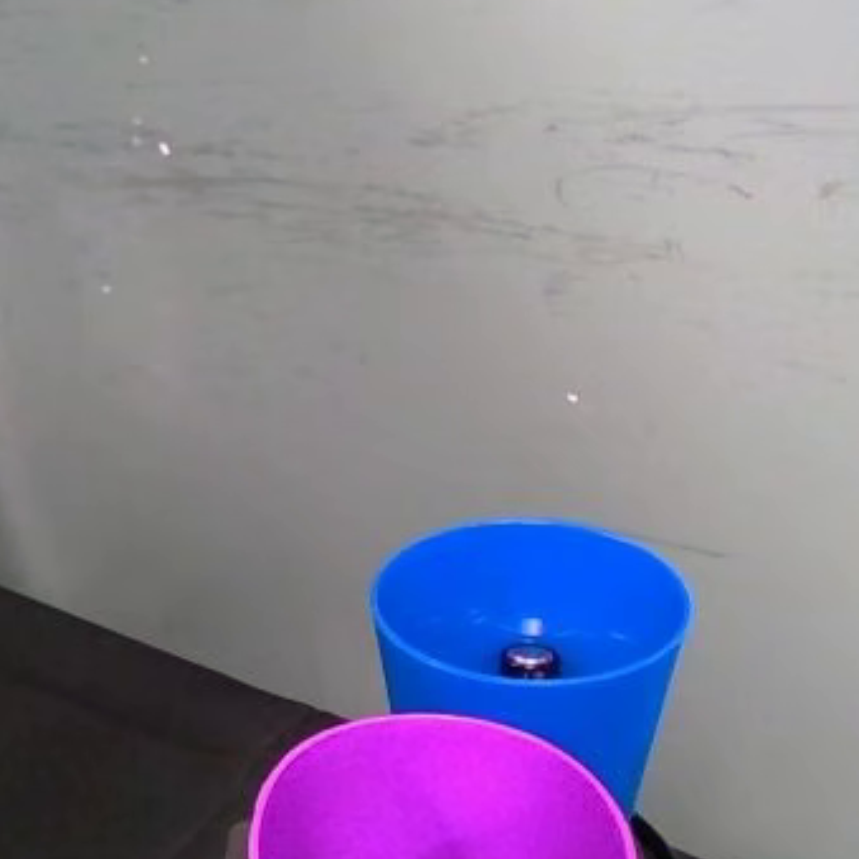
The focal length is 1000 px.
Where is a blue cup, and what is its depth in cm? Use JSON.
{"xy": [470, 591], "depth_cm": 22.6}
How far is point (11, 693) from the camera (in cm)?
45.9
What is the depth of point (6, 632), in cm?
50.3
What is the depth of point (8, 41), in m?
0.74
